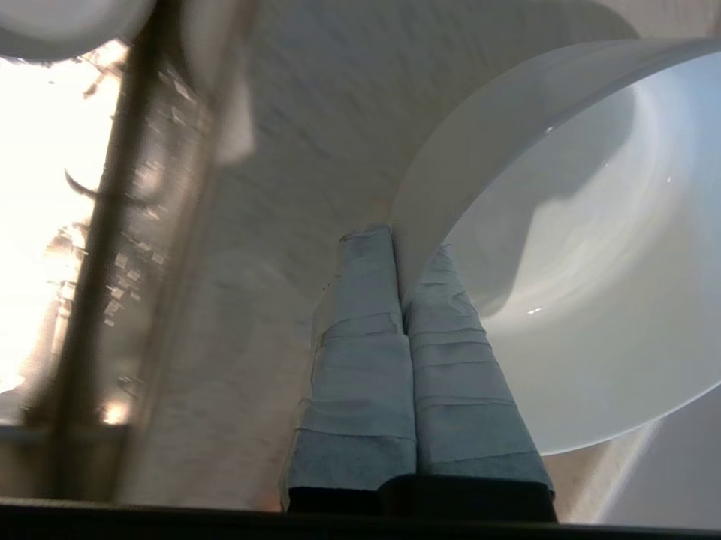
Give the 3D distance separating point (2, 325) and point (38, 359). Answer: 3.3 cm.
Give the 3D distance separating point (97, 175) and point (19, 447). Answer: 20.0 cm.
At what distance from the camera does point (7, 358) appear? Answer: 31.5 cm.
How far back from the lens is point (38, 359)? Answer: 32.3 cm.
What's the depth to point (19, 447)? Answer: 33.0 cm.
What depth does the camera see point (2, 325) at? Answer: 30.9 cm.
